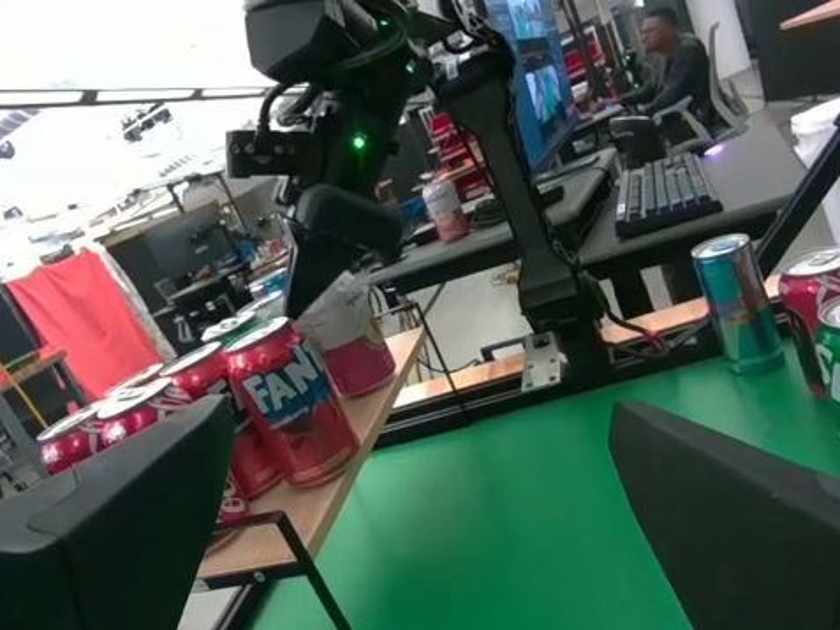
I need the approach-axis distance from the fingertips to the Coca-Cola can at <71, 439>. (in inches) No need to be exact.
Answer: Roughly 10 inches.
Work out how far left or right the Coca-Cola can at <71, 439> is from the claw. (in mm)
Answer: 224 millimetres left.
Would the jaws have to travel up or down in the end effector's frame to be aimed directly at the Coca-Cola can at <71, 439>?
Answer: Down.
